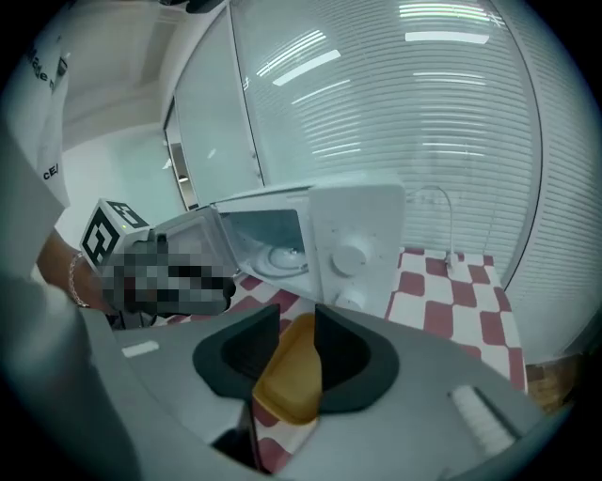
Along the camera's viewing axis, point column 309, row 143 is 48.8 centimetres out.
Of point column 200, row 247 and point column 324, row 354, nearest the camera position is point column 324, row 354.
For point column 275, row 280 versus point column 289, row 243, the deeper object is point column 289, row 243.
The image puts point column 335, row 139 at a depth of 43.4 centimetres.
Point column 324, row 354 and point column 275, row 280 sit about 29.6 centimetres from each other.
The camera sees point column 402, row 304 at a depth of 26.6 centimetres.
